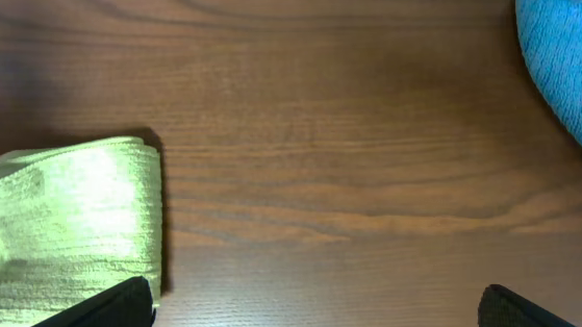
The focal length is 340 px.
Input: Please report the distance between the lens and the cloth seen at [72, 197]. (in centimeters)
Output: Roughly 28.4 centimetres.
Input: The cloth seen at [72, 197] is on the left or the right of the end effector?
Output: I'm going with left.
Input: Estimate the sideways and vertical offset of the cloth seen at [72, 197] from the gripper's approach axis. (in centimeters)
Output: It's 20.6 centimetres left and 5.7 centimetres down in the gripper's frame.
